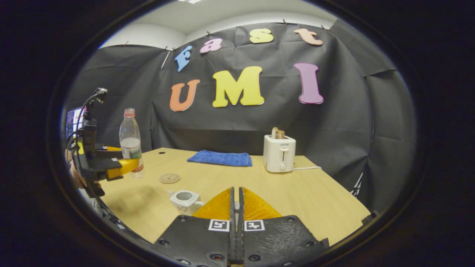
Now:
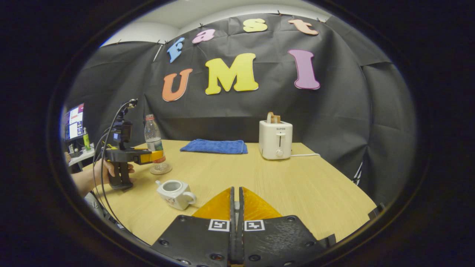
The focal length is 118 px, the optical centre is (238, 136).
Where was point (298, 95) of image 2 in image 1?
[302, 110]
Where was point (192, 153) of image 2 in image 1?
[198, 164]
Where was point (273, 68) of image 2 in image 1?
[279, 82]
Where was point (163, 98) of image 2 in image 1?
[171, 107]
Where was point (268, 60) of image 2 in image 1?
[274, 74]
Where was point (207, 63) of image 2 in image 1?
[214, 75]
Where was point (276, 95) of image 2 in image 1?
[281, 109]
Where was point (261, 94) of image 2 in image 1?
[266, 108]
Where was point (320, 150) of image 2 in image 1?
[322, 163]
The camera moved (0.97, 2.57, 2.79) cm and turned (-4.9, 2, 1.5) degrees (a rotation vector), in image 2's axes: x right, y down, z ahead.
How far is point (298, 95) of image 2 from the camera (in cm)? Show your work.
Match in image 1: (302, 110)
Lens distortion: too large to triangulate
Depth by eye ≈ 55.6 cm
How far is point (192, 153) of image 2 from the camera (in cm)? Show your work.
Match in image 1: (198, 164)
Lens distortion: too large to triangulate
Depth by eye ≈ 56.9 cm
